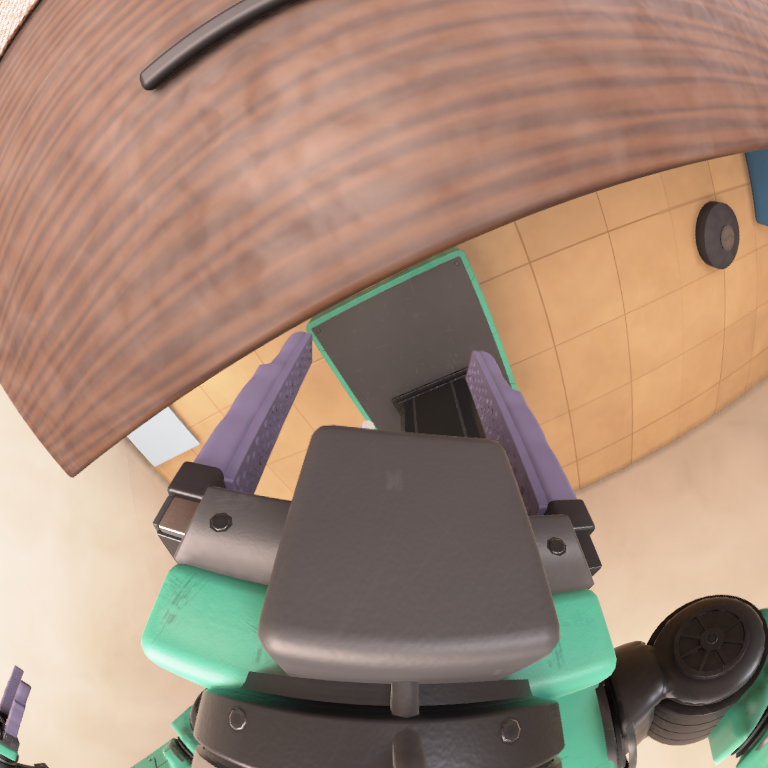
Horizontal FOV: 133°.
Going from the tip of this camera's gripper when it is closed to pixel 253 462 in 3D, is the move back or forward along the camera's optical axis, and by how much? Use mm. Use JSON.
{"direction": "back", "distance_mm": 76}

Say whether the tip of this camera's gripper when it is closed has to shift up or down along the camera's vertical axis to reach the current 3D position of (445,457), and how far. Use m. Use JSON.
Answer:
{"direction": "down", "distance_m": 0.025}

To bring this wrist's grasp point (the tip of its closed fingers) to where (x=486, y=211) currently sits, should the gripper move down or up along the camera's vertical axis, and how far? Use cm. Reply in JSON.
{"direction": "up", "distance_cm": 7.6}

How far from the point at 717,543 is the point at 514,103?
5.261 feet

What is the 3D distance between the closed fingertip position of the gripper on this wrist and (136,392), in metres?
0.212

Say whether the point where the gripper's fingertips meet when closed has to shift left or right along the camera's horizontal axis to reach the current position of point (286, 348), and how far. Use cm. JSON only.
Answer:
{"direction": "left", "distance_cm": 4.8}

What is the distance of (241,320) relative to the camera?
187mm

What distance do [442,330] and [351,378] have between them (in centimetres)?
24.7

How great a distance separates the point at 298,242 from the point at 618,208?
1.072 metres

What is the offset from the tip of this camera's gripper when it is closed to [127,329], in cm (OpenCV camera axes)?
(-19.1, -2.5, 2.2)

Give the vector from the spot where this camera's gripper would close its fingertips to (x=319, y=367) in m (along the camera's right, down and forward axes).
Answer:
(-0.214, -0.039, 0.897)

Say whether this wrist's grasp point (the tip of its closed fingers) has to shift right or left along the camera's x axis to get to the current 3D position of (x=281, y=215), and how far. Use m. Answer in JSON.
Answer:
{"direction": "left", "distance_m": 0.058}

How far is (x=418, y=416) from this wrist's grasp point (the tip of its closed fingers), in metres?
0.573

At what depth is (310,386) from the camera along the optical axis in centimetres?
110.3

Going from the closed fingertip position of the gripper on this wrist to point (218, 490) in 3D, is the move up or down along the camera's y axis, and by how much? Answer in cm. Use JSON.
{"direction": "down", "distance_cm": 3.7}

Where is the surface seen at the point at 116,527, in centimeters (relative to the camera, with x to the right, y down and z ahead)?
(-119.6, 64.2, 104.4)

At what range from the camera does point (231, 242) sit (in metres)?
0.162

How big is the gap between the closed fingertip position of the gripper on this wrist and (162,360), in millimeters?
167

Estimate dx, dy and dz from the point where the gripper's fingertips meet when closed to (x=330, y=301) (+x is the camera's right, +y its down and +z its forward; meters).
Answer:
(-0.034, -0.032, 0.013)

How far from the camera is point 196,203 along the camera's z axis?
149 millimetres
